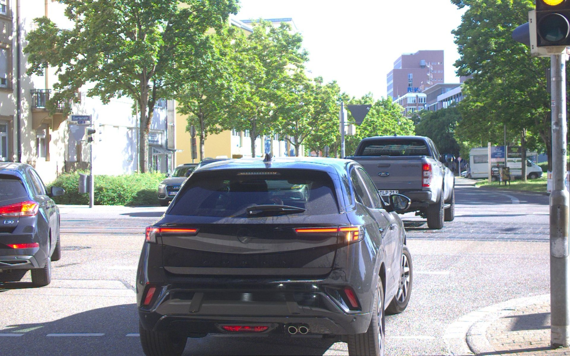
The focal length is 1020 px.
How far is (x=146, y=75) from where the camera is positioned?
4842 centimetres

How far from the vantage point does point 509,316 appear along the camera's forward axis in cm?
995

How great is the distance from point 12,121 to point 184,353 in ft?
141

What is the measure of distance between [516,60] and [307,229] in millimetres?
44759

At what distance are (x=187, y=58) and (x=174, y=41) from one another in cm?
135

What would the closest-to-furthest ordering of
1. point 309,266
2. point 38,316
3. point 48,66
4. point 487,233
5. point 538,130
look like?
point 309,266 < point 38,316 < point 487,233 < point 48,66 < point 538,130

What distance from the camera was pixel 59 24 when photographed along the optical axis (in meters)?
44.3

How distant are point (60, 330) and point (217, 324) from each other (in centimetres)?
292

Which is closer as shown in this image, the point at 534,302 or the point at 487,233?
the point at 534,302

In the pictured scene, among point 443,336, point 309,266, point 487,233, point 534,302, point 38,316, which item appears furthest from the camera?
point 487,233

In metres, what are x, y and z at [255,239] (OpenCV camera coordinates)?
(-0.18, 0.43, 6.76)

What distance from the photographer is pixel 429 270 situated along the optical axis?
13.2 meters

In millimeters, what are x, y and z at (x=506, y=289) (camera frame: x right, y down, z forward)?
(2566, 1315, 11697)

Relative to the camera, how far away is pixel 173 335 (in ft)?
22.8

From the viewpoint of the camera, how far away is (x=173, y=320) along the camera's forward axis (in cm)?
687

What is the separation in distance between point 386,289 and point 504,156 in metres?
73.2

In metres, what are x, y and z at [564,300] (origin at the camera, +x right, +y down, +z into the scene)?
(3.02, 1.34, 10.93)

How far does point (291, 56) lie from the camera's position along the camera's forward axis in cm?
6610

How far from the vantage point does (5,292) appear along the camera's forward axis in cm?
1169

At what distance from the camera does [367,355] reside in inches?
272

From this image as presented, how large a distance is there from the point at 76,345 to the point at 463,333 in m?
3.42

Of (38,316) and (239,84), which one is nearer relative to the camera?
(38,316)

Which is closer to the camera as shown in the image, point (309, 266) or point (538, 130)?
point (309, 266)
